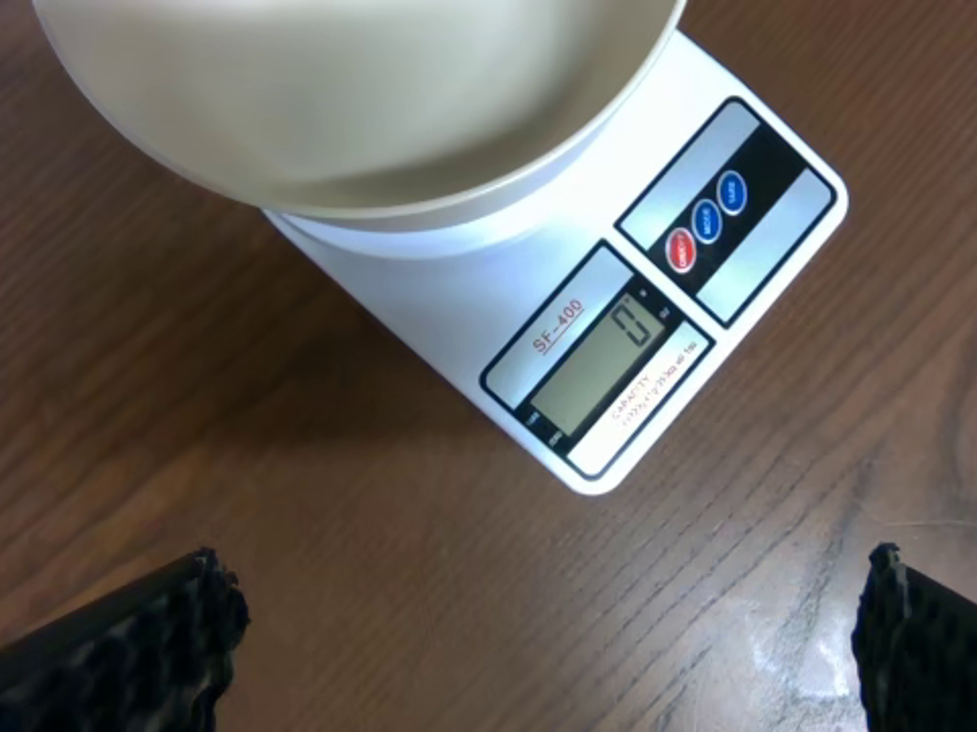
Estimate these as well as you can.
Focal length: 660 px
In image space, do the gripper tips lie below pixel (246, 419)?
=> Yes
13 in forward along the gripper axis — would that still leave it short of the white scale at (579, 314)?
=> No
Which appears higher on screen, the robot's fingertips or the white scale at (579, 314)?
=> The white scale at (579, 314)
